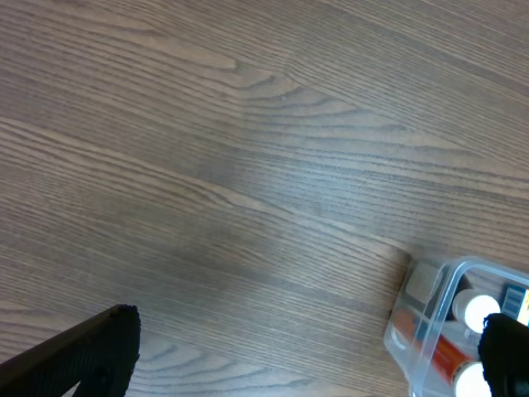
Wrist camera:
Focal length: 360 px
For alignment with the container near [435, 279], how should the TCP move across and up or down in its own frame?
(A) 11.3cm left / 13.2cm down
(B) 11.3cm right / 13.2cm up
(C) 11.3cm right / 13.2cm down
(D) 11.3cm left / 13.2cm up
(C)

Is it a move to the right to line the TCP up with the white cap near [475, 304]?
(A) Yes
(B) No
(A)

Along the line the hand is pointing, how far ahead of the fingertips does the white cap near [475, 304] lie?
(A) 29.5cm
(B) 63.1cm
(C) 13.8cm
(C)

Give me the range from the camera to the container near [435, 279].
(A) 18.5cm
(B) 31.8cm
(B)

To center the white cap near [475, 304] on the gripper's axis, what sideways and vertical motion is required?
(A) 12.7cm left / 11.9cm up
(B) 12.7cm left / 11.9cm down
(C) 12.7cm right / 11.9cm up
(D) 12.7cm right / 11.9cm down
(D)

